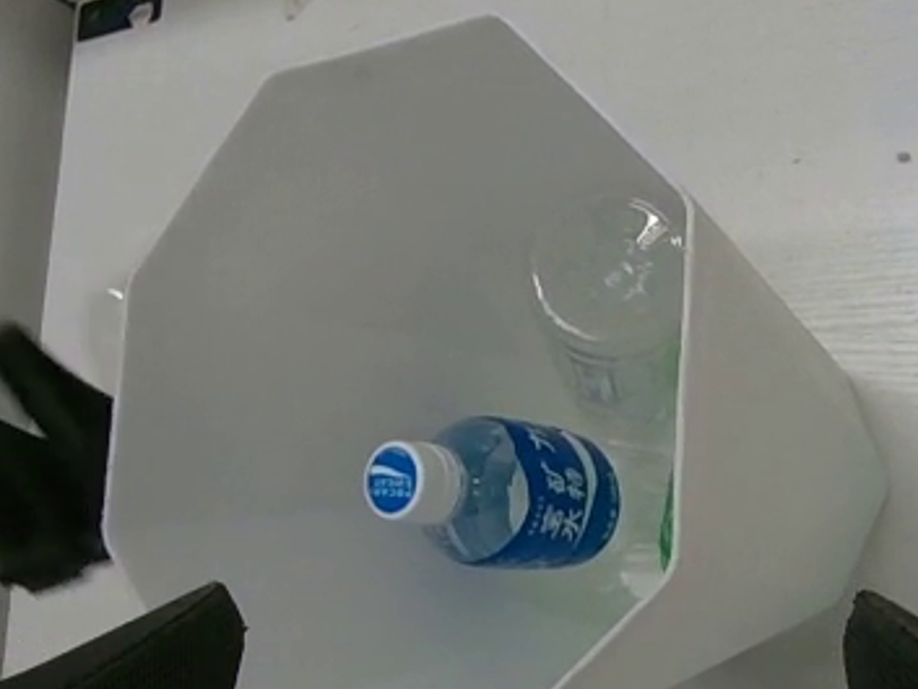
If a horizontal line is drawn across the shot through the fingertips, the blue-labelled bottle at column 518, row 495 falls above it.
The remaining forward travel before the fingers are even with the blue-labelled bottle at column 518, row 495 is 17.1 cm.
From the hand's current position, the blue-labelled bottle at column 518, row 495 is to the left.
